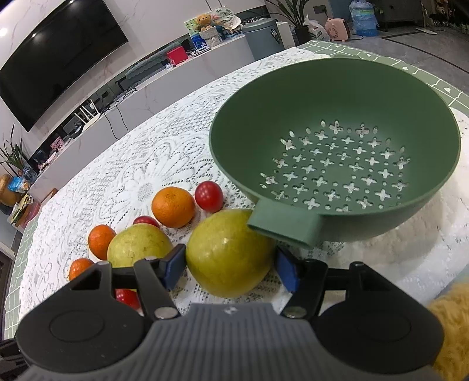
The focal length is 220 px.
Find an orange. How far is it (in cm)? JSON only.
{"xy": [173, 205], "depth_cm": 21.2}
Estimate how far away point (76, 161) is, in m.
1.526
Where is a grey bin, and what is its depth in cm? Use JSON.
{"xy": [263, 36], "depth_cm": 119.6}
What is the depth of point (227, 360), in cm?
3.8
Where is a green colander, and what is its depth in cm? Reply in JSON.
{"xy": [337, 148], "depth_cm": 21.6}
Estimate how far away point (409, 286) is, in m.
0.112
